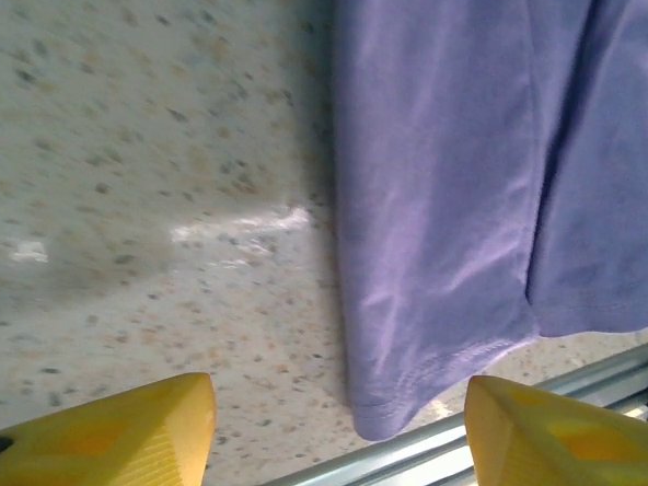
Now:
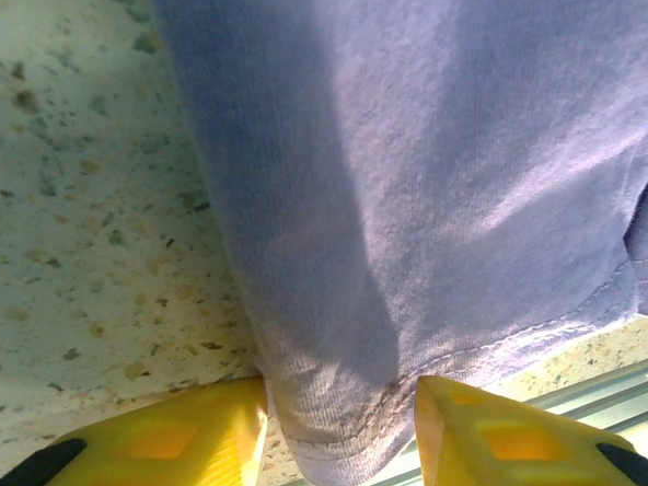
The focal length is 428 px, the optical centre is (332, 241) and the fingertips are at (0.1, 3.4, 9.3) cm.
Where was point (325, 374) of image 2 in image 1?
[378, 363]
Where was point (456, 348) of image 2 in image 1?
[439, 355]
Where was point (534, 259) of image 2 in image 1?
[476, 306]
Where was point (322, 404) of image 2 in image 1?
[377, 379]
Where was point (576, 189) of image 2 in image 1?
[491, 269]
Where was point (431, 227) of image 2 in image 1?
[423, 291]
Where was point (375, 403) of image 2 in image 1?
[400, 384]
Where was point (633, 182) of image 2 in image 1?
[519, 264]
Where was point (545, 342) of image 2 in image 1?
[487, 352]
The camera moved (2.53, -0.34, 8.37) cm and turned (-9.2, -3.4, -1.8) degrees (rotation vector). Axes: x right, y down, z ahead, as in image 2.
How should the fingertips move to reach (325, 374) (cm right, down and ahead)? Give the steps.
In image 1: (378, 363)
Lens distortion: small
With the camera's turn undone = (378, 363) rotated by (9.2, 3.4, 1.8) degrees = (399, 294)
Shift in y = 294 - 374 = -80 px
Pixels from centre = 294 - 241 = 53 px
Depth = (focal length · move down - pixels from centre · move ahead) / shift = (428 · (-0.34) - 53 · 8.37) / (-80) = (-145.52 - 443.61) / (-80) = -589.13 / (-80) = 7.4 cm
Right of the camera = (x - centre x) · depth / focal length = (325 - 332) · 7.4 / 428 = -0.1 cm
Down from the camera = (y - centre y) · depth / focal length = (374 - 241) · 7.4 / 428 = 2.3 cm
From the fingertips = (right, down, depth) - fingertips = (-0.1, 2.3, 7.4) - (0.1, 3.4, 9.3) = (-0.2, -1.1, -1.9) cm
Is that point where the fingertips would close? no
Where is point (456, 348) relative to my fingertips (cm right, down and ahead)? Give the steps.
In image 1: (439, 355)
Lens distortion: small
With the camera's turn undone = (439, 355) rotated by (9.2, 3.4, 1.8) degrees = (460, 289)
Shift in y = 289 - 348 = -59 px
Pixels from centre = 289 - 241 = 48 px
Depth = (focal length · move down - pixels from centre · move ahead) / shift = (428 · (-0.34) - 48 · 8.37) / (-59) = (-145.52 - 401.76) / (-59) = -547.28 / (-59) = 9.3 cm
Right of the camera = (x - centre x) · depth / focal length = (456 - 332) · 9.3 / 428 = 2.7 cm
Down from the camera = (y - centre y) · depth / focal length = (348 - 241) · 9.3 / 428 = 2.3 cm
From the fingertips = (right, down, depth) - fingertips = (2.7, 2.3, 9.3) - (0.1, 3.4, 9.3) = (2.6, -1.1, 0.0) cm
Is that point where the fingertips would close? maybe
